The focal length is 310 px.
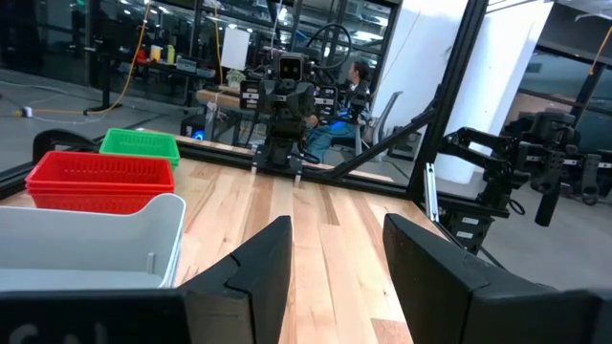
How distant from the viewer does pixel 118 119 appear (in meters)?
3.886

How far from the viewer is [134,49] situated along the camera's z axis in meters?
3.802

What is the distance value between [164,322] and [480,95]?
503.9 cm

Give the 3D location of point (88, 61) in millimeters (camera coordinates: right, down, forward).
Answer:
(-3016, -1559, 4191)

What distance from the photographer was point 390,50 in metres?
4.572

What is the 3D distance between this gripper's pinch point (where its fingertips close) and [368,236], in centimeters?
47.7

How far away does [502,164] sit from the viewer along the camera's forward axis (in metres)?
0.778

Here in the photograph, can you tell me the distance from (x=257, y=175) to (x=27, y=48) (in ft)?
17.788

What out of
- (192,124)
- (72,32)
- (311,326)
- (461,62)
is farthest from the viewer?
(72,32)

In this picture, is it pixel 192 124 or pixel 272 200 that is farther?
pixel 192 124

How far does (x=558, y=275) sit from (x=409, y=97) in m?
3.012

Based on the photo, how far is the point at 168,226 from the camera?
264 mm

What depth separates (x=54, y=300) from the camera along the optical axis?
0.036 m

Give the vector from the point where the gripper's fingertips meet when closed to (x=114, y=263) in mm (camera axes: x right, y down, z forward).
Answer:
(-183, 59, 162)

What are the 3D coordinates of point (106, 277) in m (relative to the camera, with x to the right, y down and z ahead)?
(-0.178, 0.090, 0.270)

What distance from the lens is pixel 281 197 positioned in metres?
0.652

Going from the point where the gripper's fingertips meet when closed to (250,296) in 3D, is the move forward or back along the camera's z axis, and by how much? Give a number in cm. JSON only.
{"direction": "back", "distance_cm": 5.1}

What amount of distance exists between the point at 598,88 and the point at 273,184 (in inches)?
221.15

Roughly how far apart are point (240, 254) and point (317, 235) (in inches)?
18.17

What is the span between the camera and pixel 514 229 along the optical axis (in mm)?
3384

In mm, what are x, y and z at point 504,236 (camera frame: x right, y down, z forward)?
(2002, 626, 3145)

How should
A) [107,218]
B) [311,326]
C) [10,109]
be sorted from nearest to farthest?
[107,218] < [311,326] < [10,109]

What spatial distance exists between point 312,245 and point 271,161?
1.112 ft

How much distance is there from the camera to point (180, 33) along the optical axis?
3.966 metres

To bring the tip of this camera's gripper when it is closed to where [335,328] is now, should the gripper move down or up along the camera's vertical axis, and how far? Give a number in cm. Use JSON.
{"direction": "down", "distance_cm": 14.5}

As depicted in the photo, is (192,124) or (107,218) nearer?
(107,218)
